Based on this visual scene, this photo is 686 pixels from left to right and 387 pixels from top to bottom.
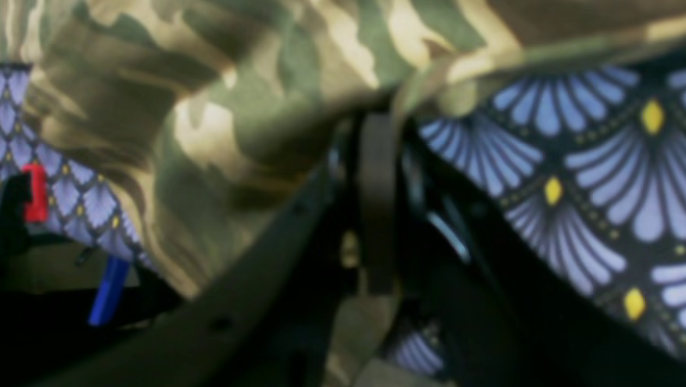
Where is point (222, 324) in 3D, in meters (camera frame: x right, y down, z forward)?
(-0.016, 0.018, 0.061)

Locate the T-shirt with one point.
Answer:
(245,10)

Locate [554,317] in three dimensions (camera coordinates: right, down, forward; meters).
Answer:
(0.029, 0.017, 0.057)

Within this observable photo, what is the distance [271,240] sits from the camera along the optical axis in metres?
0.077

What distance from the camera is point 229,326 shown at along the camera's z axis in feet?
0.199

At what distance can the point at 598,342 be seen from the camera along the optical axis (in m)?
0.053

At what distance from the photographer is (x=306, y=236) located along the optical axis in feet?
0.252

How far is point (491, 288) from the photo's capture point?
6.4cm

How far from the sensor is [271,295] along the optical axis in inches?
2.55

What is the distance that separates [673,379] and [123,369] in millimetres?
64

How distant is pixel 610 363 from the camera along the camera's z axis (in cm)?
4.9

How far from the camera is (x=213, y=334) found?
59mm
